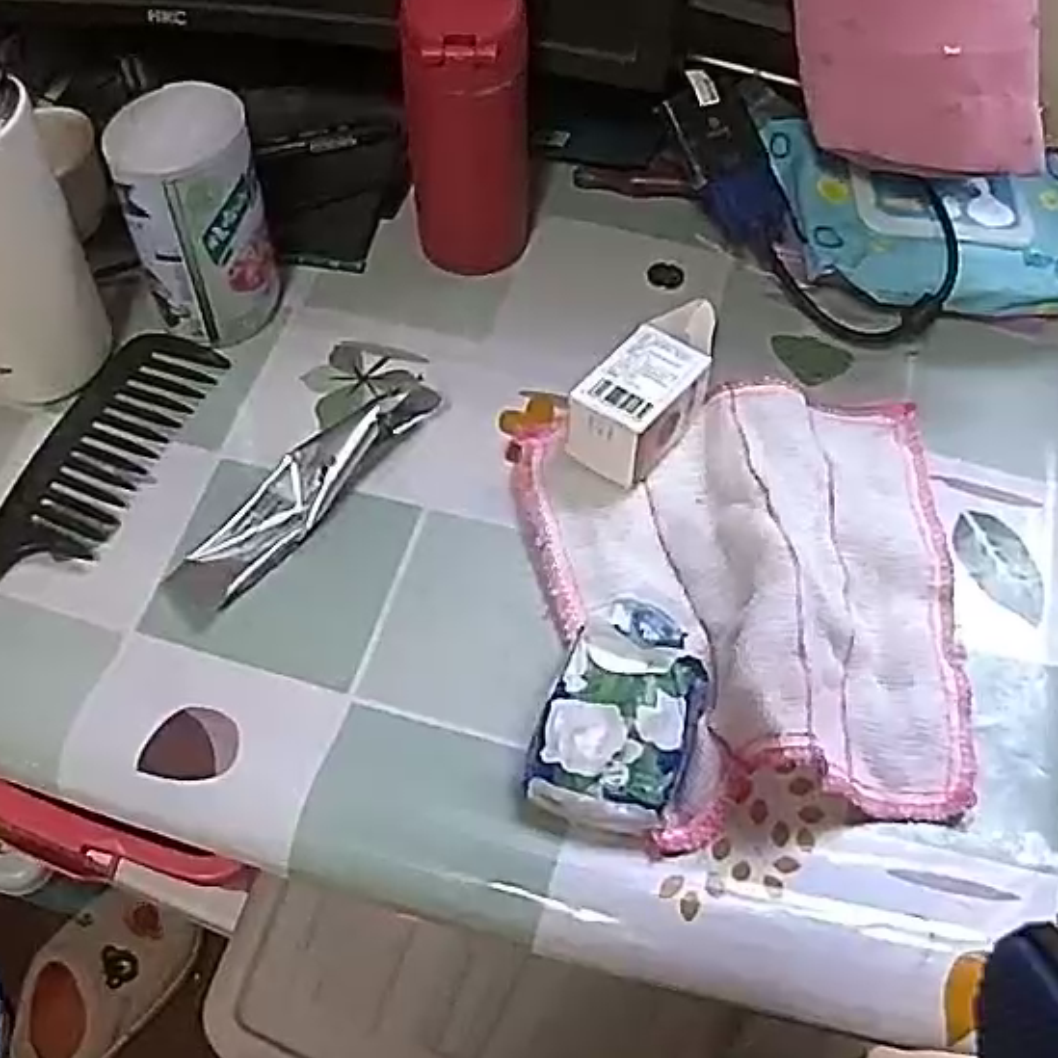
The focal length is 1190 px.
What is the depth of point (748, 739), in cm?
43.5
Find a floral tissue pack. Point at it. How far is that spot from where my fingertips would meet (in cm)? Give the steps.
Where the fingertips would meet: pixel (482, 914), depth ≈ 13.1 cm
Floral tissue pack: pixel (619, 714), depth ≈ 44.8 cm
Forward = object depth − fingertip depth = 44.8 − 13.1 = 31.7 cm
Right of the fingertips ≈ 5.1 cm
Down from the fingertips ≈ 0.7 cm
Total distance = √(forward² + right² + down²) = √(31.7² + 5.1² + 0.7²) = 32.1 cm
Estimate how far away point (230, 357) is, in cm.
57.3
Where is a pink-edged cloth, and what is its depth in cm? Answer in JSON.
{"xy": [783, 584], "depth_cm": 45.7}
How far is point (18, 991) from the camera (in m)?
1.11
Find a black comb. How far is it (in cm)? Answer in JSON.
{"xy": [51, 517], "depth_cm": 52.6}
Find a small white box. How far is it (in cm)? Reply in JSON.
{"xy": [642, 401], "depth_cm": 49.9}
